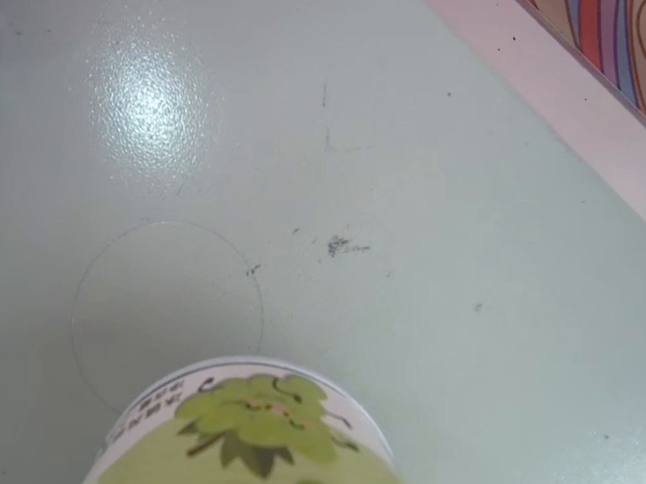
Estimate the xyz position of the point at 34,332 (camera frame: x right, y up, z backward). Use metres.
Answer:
(-0.090, -0.026, -0.118)

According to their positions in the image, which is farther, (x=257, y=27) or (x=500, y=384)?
(x=257, y=27)

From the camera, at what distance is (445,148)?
16.0 centimetres

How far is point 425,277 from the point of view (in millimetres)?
146

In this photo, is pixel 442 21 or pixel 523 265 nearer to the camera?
pixel 523 265

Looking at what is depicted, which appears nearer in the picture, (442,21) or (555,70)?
(442,21)

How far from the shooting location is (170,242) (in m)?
0.134

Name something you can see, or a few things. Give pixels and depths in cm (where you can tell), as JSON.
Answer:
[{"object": "green can", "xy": [256, 439]}, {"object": "counter", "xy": [383, 166], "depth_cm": 15.5}]

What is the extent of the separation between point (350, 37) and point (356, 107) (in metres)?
0.026

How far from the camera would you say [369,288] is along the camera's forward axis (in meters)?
0.142

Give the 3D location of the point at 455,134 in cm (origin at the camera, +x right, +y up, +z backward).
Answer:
(4.2, 3.3, -16.2)

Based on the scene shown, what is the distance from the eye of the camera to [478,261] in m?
0.150

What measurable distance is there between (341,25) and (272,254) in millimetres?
84

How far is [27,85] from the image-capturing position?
0.463 feet

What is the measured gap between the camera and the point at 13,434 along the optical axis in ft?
0.355

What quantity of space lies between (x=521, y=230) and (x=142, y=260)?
123 millimetres

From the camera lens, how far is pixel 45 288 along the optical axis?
0.402 ft

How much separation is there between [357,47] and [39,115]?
114 millimetres
